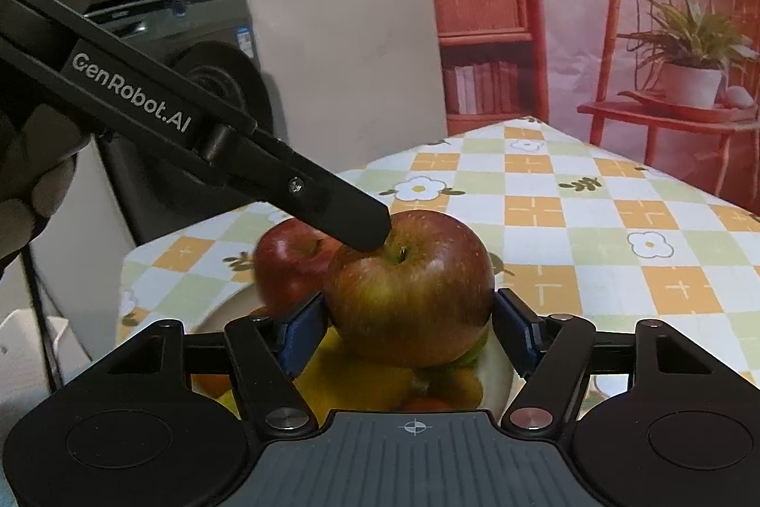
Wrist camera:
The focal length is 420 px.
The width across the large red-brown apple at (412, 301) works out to 5.6cm.
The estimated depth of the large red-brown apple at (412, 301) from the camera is 12.1cm.
